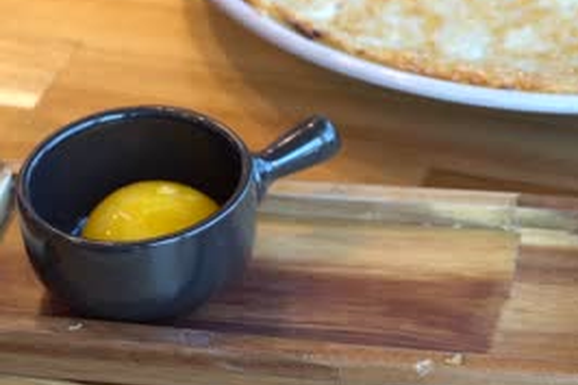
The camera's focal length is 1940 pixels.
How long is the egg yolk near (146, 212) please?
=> 3.7 centimeters
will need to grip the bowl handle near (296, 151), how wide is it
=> 1.2 centimeters
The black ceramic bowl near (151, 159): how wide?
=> 6.2 centimeters
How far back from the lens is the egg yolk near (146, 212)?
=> 55.8 centimeters
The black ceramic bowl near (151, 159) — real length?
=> 9.6 centimeters
